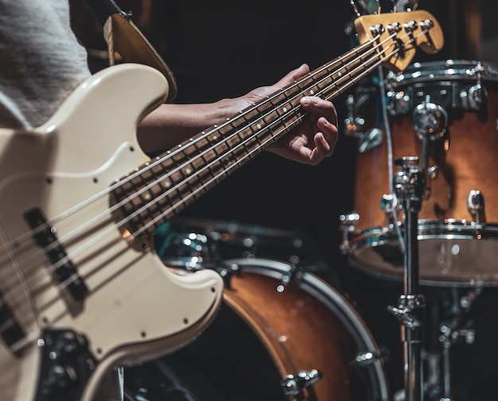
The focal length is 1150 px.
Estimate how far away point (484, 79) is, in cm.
168.5
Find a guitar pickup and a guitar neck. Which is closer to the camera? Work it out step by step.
Guitar pickup: pixel (56, 255), depth ≈ 109.0 cm
Guitar neck: pixel (248, 134), depth ≈ 125.4 cm
Comparison: 109.0 < 125.4
Closer: guitar pickup
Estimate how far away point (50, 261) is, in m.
1.088
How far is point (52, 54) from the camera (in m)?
1.193
